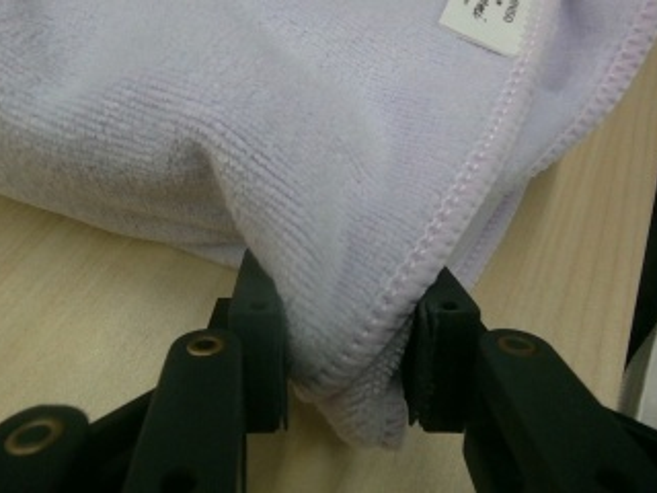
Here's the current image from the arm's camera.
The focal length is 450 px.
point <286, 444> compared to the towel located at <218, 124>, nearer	The towel located at <218, 124>
